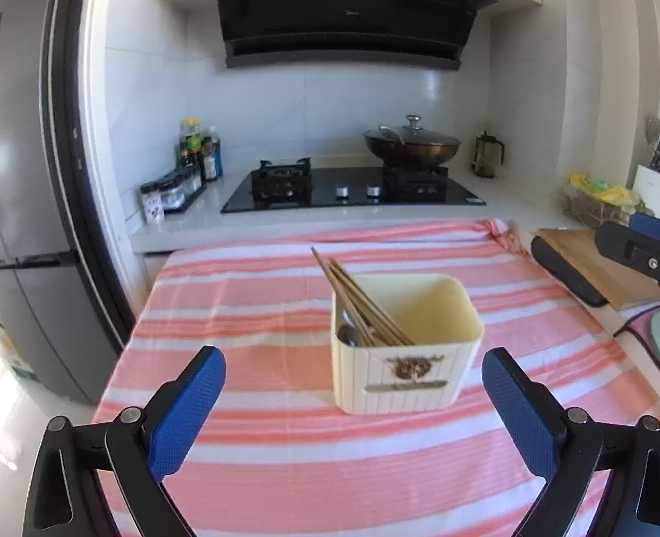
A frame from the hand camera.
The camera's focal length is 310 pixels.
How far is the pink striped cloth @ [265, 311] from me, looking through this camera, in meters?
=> 0.517 meters
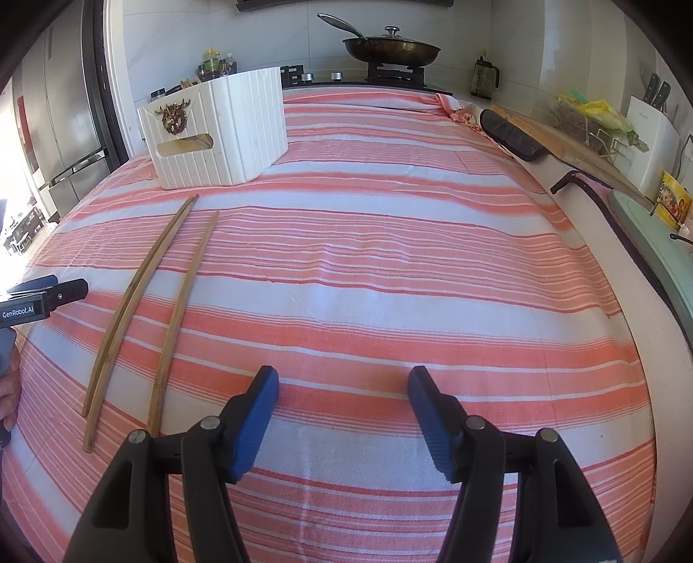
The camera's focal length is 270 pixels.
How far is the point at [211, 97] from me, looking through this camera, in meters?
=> 0.174 meters
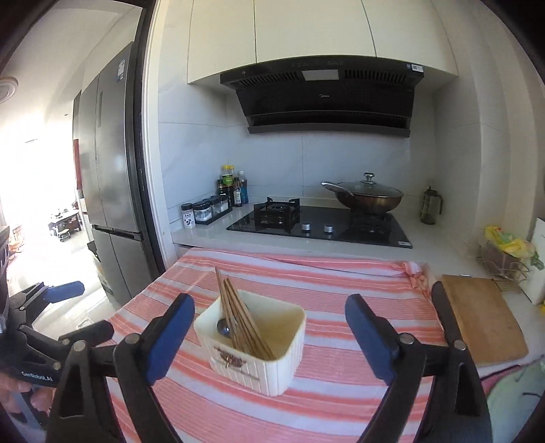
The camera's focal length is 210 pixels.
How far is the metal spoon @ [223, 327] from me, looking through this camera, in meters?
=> 0.357 meters
